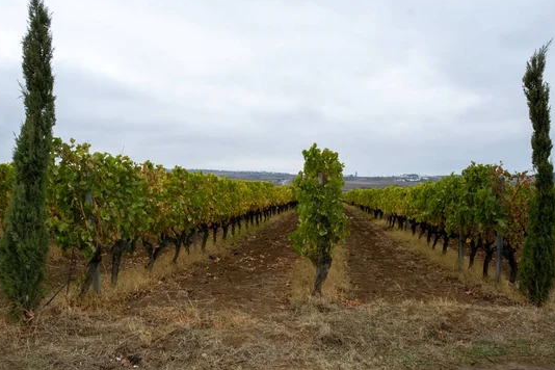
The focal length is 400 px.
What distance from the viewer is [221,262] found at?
13092mm

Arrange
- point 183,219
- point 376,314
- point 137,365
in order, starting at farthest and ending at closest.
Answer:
point 183,219 → point 376,314 → point 137,365

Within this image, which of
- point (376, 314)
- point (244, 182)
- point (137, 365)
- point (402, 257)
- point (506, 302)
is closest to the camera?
point (137, 365)

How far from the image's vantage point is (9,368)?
14.2 feet

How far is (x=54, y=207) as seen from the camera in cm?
785

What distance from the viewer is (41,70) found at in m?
5.88

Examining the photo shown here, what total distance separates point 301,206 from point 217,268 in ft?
13.9

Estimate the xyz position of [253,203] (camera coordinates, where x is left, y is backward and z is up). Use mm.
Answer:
(1479, -24084, -1110)

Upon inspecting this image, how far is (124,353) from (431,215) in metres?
13.7

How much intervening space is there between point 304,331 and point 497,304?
4562 mm

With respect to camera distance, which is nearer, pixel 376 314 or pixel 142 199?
pixel 376 314

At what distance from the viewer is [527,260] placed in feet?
24.4

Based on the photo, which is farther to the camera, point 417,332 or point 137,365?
point 417,332

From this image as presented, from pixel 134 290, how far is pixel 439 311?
19.4ft

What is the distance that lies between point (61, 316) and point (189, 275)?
4.87 metres

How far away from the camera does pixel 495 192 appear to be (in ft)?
33.4

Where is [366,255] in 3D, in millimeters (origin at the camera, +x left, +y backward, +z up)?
(-3431, -15292, -2709)

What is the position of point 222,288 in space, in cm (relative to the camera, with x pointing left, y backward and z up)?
(124, -906, -236)

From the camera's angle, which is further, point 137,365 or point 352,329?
point 352,329

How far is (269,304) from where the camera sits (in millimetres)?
7634

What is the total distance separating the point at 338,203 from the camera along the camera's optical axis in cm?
881

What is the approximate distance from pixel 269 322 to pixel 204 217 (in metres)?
9.13

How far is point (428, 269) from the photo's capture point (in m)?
12.4
